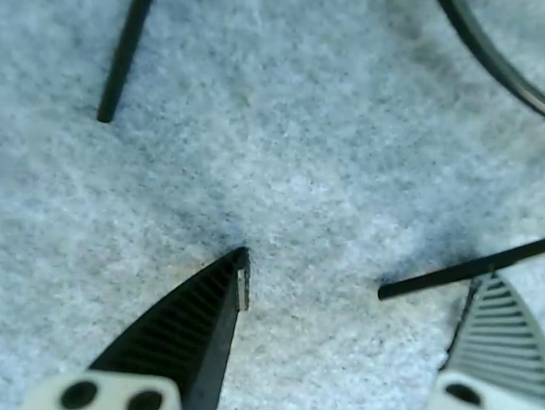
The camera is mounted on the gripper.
**Question:** How far from the camera would you say the spot at <411, 341> is? Measure in inches. Leave out the unit.
**Answer:** 5.3

**Question:** Depth to the spot at <157, 317>, please. Measure in inches. Leave out the unit.
**Answer:** 3.6

**Question:** Could you estimate how far the spot at <412, 351> is from the camera? Measure in inches. Leave out the unit.
**Answer:** 5.3

**Question:** Next, the distance between the spot at <411, 341> and the spot at <262, 324>. Measure in inches. Leave out the unit.
**Answer:** 2.0

**Question:** what is distance of the spot at <262, 324> to the camera
Measure in inches. Leave out the unit.
**Answer:** 5.2

**Question:** Tell me the distance from the viewpoint to the spot at <210, 195>. Measure in inches. Leave out the unit.
**Answer:** 4.2

**Question:** How far away does the spot at <340, 343> sit from the point where this was shot? Measure in inches. Leave out the unit.
**Answer:** 5.3

